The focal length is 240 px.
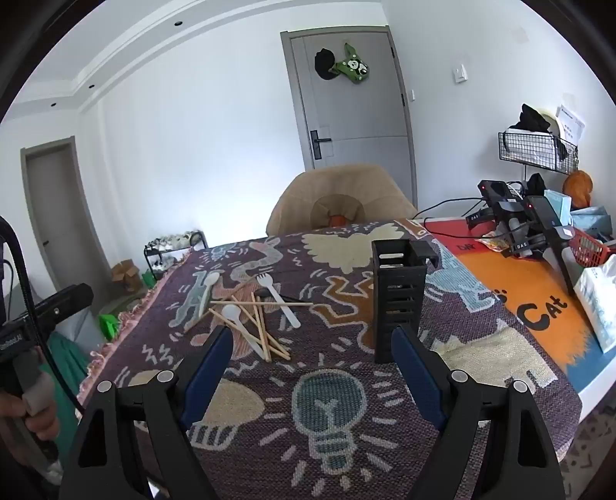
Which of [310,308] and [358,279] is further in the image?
[358,279]

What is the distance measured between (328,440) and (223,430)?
4.35 inches

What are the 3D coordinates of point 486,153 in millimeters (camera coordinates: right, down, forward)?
(757, -481, 734)

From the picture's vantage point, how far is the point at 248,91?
1.398m

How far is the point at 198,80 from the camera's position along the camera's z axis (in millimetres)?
1315

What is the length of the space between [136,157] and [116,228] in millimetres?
845

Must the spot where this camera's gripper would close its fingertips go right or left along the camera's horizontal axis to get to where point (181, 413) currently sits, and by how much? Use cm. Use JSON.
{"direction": "left", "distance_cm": 4.4}

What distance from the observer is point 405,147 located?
5.209 feet

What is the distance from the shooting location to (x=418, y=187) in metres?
1.671

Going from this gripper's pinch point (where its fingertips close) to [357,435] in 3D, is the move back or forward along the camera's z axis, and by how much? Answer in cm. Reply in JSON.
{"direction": "forward", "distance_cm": 4.5}

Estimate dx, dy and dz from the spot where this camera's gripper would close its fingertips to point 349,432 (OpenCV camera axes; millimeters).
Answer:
(34, 119, 50)

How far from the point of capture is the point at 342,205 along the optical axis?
0.836m

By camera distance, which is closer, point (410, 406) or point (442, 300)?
point (410, 406)

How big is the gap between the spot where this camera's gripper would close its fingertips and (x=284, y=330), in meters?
0.209

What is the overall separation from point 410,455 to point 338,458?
0.208 feet

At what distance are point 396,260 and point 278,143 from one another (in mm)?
1666

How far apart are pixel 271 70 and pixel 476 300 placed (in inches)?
75.24

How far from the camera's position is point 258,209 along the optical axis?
1.853 metres

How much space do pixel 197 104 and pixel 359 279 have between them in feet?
6.348

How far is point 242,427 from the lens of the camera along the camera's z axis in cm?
19.5

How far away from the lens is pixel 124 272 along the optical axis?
2.059 meters

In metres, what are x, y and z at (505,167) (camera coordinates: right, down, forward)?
(0.758, -0.383, 0.638)

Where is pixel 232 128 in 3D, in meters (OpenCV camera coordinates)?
(-0.609, -1.053, 1.539)

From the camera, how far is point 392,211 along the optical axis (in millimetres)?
717

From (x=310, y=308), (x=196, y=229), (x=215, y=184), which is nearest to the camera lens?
(x=310, y=308)

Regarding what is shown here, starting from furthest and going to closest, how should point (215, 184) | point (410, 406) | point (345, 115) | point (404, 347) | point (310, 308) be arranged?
point (215, 184), point (345, 115), point (310, 308), point (410, 406), point (404, 347)

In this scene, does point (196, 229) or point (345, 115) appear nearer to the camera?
point (345, 115)
